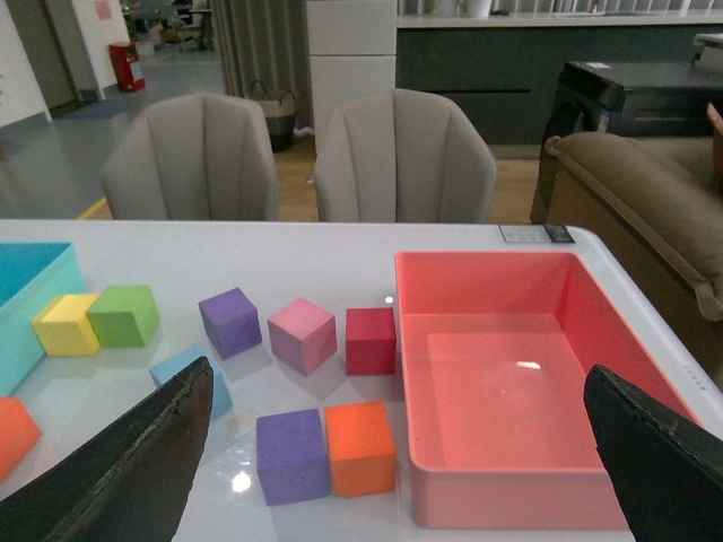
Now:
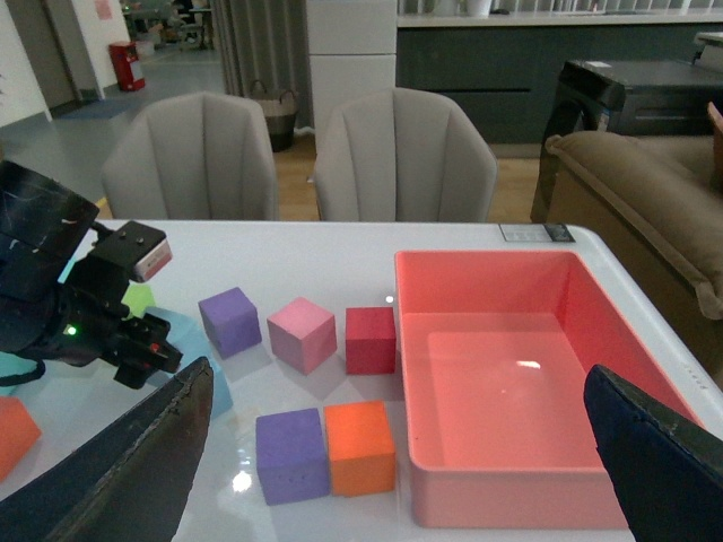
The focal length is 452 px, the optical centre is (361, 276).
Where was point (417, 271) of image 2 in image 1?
[417, 272]
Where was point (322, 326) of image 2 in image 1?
[322, 327]
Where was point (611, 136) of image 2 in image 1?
[611, 137]
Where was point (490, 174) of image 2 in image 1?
[490, 175]
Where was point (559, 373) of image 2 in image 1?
[559, 373]
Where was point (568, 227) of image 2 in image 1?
[568, 228]
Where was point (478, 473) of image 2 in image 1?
[478, 474]
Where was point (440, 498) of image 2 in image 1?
[440, 499]
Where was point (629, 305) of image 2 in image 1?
[629, 306]
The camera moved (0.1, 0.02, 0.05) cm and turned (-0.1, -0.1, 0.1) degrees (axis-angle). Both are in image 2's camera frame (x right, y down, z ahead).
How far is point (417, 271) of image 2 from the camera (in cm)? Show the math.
In image 1: (417, 272)
Lens distortion: small
With the camera's turn undone = (417, 272) rotated by (0.1, 0.1, -0.1) degrees = (418, 271)
Disparity in x = 418 - 417 = 1 px, too small to triangulate
Depth by eye ≈ 62.4 cm
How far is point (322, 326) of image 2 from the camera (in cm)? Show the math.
In image 1: (322, 327)
Lens distortion: small
With the camera's turn undone = (322, 327) rotated by (0.1, 0.1, -0.1) degrees = (323, 326)
Disparity in x = 323 - 322 = 1 px, too small to triangulate
Depth by eye ≈ 55.3 cm
